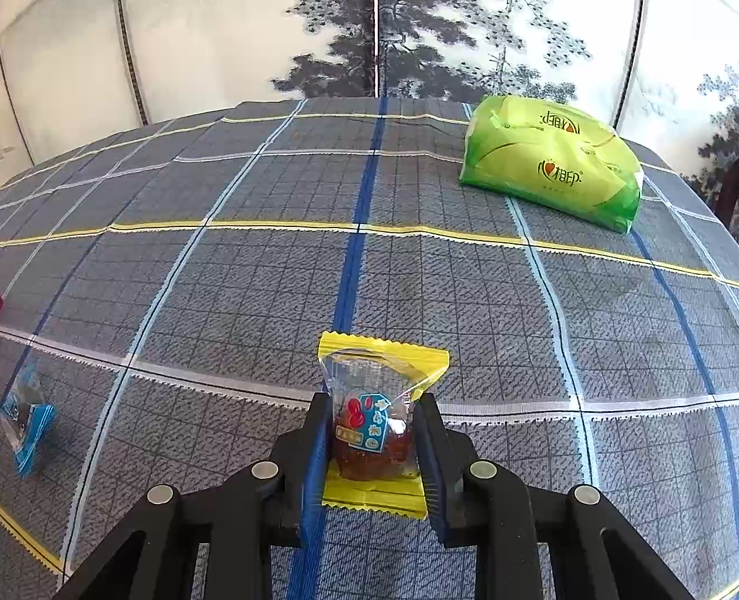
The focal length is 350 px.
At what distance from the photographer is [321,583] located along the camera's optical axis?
84 millimetres

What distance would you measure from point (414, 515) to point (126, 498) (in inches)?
4.42

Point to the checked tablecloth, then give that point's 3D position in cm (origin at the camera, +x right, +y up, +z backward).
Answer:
[626, 326], at (13.9, -1.3, -15.2)

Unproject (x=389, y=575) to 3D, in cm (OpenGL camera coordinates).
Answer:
(0.6, -8.7, -8.6)

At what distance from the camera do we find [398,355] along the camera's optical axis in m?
0.11

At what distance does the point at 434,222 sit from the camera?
20.7cm

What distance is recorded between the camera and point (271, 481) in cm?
7.0

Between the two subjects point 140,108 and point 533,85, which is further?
point 140,108

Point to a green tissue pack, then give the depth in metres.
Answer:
[552,167], 0.197 metres

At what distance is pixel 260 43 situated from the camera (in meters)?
0.46

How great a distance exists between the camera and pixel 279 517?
0.06 m

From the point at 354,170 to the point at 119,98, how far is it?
2.224 feet

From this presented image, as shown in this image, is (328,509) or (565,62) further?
(565,62)

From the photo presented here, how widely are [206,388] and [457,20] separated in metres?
0.59

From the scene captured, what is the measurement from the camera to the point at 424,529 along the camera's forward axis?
9.7 cm

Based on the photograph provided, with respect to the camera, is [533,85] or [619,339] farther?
[533,85]

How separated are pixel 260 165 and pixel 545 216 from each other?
225 millimetres

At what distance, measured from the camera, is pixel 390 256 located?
18.7cm

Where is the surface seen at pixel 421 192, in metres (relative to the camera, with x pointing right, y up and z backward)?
(0.036, 0.074, -0.230)

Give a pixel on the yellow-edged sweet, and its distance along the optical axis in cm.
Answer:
(373, 423), 9.6 cm
